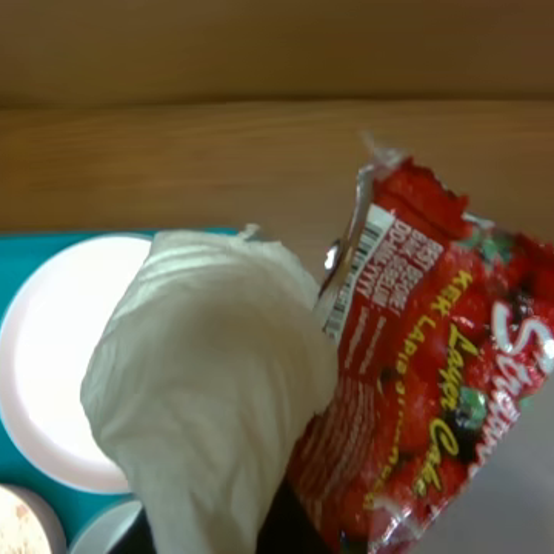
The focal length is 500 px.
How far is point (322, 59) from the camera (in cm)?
36.5
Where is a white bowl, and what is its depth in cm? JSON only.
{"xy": [66, 299], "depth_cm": 40.4}
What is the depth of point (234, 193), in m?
0.41
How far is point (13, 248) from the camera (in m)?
0.42
